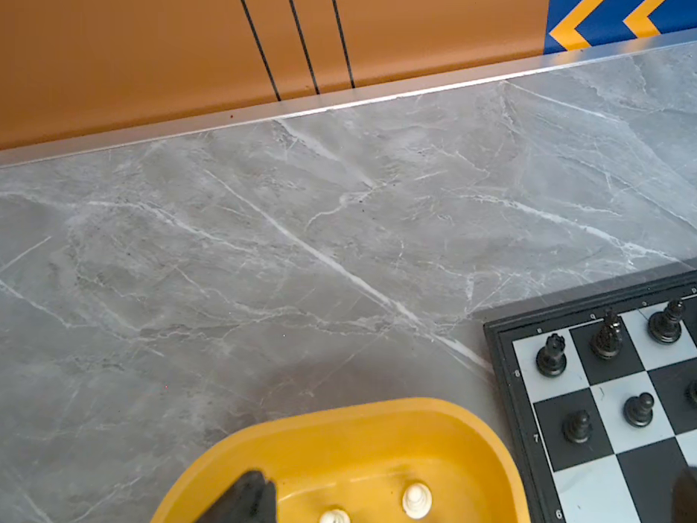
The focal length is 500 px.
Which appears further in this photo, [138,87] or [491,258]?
[138,87]

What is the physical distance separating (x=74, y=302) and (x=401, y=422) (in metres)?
0.264

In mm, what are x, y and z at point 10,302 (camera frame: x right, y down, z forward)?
(-223, 22, 421)

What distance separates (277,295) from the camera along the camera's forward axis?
37.6cm

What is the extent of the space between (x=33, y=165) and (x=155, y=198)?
12.0cm

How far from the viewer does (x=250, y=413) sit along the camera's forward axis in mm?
338

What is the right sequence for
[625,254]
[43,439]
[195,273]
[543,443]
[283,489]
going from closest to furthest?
[543,443] → [283,489] → [625,254] → [43,439] → [195,273]

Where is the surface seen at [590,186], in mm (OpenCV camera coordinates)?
(192, -56, 365)

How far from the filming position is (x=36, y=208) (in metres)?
0.466

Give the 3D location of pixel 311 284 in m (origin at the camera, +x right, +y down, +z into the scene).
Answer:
(-0.022, 0.014, 0.375)

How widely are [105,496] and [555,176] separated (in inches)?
13.75

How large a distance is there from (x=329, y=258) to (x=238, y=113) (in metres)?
0.189

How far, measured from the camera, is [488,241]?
0.361 m

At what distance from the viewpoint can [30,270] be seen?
43.3 cm

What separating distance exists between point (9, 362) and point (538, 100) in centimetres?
43.0

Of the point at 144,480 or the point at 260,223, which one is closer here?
the point at 144,480

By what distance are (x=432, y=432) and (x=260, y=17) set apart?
1.165ft

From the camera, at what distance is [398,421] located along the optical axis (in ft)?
0.833

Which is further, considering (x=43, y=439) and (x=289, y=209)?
(x=289, y=209)

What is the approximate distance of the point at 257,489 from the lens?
0.321 ft

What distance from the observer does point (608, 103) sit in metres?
0.407

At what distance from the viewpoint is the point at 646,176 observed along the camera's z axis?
0.357m

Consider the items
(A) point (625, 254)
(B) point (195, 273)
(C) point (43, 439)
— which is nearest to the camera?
(A) point (625, 254)
